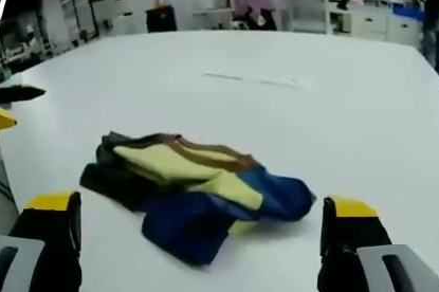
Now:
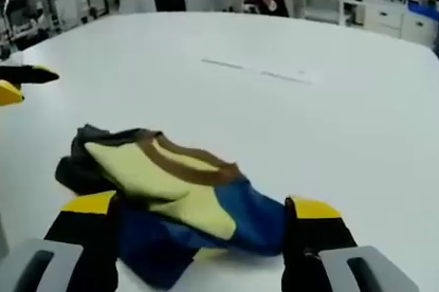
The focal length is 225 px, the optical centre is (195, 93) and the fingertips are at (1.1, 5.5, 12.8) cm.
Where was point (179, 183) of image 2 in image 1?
[208, 170]
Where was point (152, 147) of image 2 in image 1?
[177, 146]
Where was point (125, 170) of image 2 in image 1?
[160, 164]
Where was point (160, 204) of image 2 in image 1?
[197, 186]
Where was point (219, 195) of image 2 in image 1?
[242, 177]
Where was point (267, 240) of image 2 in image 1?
[289, 208]
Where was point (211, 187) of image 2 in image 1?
[233, 173]
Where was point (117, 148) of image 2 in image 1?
[145, 149]
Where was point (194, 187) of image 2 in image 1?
[222, 172]
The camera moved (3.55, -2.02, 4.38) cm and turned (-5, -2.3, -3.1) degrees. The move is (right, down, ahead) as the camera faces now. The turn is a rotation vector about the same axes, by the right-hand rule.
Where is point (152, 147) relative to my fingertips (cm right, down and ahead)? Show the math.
Same point in image 1: (177, 146)
Lens distortion: small
Without the rotation = (177, 146) rotated by (5, 2.3, 3.1) degrees = (184, 125)
Shift in x = 184 - 152 = 32 px
Pixels from centre = 184 - 195 = -11 px
Depth = (focal length * move right - pixels from centre * move ahead) / shift = (225 * 3.55 - (-11) * 4.38) / 32 = (798.75 - (-48.18)) / 32 = 846.93 / 32 = 26.5 cm
Right of the camera: about -5.2 cm
Down from the camera: about 6.6 cm
Offset = (right, down, depth) - fingertips = (-5.2, 6.6, 26.5) - (1.1, 5.5, 12.8) = (-6.3, 1.1, 13.7) cm
Would closing now pinch that exact spot? no
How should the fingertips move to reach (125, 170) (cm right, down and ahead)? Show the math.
Same point in image 1: (160, 164)
Lens distortion: too large to triangulate
Depth: about 20.7 cm
Right of the camera: about -7.0 cm
Down from the camera: about 7.7 cm
Offset = (right, down, depth) - fingertips = (-7.0, 7.7, 20.7) - (1.1, 5.5, 12.8) = (-8.1, 2.2, 7.9) cm
Would closing now pinch that exact spot? no
